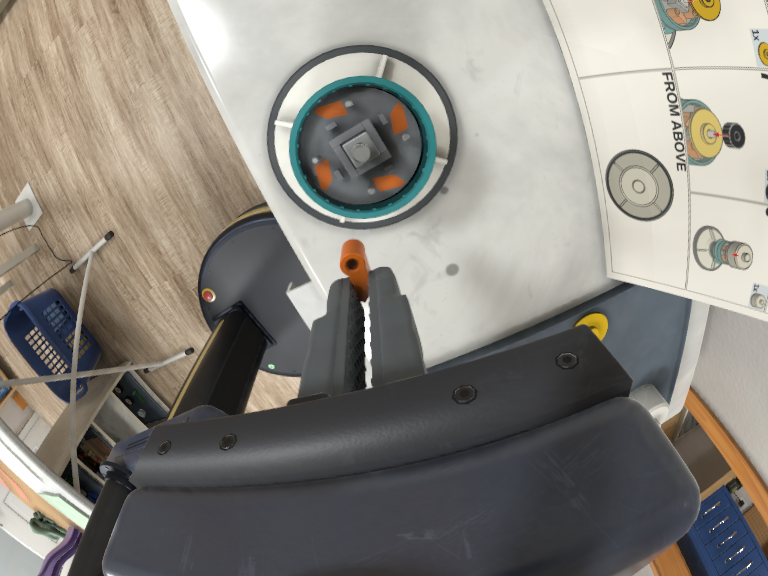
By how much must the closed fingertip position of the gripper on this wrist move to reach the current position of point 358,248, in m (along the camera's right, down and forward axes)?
(-0.003, -0.019, -0.009)

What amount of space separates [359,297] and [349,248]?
22 mm

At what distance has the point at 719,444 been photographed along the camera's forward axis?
1.578ft

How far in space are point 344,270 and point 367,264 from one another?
0.047ft

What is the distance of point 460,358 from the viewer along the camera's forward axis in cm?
35.7

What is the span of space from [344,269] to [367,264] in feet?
0.047

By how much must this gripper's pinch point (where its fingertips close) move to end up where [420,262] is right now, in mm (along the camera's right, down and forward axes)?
(41, -25, 154)

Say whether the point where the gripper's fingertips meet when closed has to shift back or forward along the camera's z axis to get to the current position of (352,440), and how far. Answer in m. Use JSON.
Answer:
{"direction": "back", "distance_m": 0.098}

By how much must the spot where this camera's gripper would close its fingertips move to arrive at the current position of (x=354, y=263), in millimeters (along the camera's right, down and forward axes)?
(-5, -13, -5)

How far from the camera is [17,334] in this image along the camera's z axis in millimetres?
1045

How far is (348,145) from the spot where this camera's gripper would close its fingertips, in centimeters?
7.1

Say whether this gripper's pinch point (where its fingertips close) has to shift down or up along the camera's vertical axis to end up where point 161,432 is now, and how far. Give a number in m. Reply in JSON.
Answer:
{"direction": "down", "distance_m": 0.036}

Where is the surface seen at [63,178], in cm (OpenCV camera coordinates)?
(-135.4, -46.2, 95.2)

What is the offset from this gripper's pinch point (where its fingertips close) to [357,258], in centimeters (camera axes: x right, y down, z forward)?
(-0.3, -1.4, -1.4)

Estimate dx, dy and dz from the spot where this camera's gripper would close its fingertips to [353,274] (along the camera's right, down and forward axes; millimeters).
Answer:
(-5, -7, -11)

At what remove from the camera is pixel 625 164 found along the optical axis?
236mm

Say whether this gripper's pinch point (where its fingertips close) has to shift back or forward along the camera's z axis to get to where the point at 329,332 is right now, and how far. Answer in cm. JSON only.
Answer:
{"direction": "back", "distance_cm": 4.1}

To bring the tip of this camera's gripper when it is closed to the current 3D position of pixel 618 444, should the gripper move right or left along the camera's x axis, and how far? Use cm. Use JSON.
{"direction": "right", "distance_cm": 4.3}

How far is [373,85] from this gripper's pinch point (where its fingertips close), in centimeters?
10.6

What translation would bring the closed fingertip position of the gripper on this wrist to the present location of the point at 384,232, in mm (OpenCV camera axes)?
(8, -50, 139)
